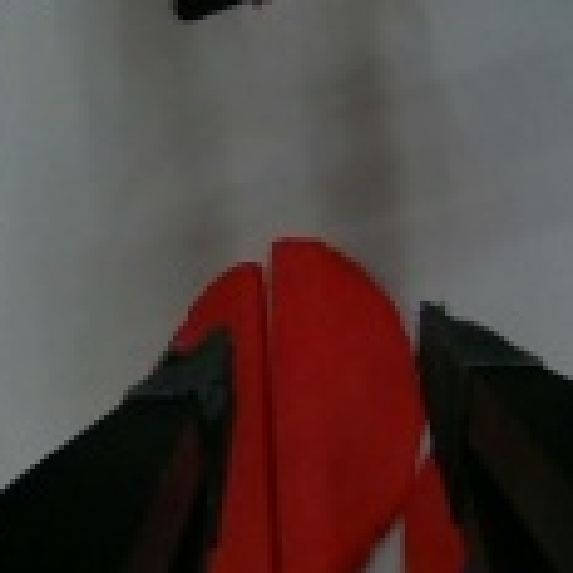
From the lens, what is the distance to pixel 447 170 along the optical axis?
0.285 metres

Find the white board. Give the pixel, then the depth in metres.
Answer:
(298, 130), 0.309 metres

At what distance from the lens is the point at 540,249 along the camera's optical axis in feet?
0.870

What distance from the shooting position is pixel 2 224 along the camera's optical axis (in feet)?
1.098

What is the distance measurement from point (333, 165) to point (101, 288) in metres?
0.099

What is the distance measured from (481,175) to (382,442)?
3.26 inches

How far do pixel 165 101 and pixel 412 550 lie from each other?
0.577 feet

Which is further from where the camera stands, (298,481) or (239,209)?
(239,209)

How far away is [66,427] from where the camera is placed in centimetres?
29.5

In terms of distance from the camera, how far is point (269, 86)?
319 millimetres

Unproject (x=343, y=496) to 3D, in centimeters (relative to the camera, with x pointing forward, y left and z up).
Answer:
(25.2, -1.8, -5.1)

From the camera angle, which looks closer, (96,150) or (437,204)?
(437,204)

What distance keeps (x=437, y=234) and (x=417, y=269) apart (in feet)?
0.040

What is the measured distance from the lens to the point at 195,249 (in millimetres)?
304

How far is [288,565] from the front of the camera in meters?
0.249

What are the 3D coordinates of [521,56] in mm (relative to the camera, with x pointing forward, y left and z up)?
(291, -89, 65)

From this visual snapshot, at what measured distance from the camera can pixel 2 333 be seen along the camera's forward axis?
31.7 cm

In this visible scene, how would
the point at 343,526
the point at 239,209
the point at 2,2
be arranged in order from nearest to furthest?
the point at 343,526 < the point at 239,209 < the point at 2,2
